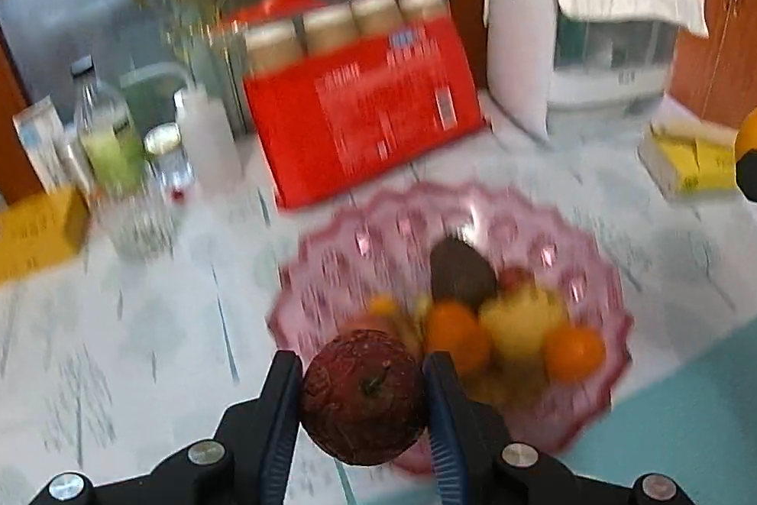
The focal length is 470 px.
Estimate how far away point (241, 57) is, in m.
0.448
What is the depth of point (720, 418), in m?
0.296
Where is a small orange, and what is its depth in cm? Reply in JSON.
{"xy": [576, 351], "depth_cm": 28.3}
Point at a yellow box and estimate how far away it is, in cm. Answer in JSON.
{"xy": [37, 234], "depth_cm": 48.4}
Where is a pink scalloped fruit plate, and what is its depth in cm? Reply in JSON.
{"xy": [372, 248], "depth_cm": 42.6}
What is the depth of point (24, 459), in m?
0.330
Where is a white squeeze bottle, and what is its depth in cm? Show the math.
Position in the image: (202, 121)
Edge pixels: (183, 146), (231, 131)
Size in pixels = √((231 − 183)² + (146 − 131)²) = 50 px
True size ≈ 6.0 cm
Depth = focal length × true size / size in pixels = 470 × 6.0 / 50 = 56.4 cm
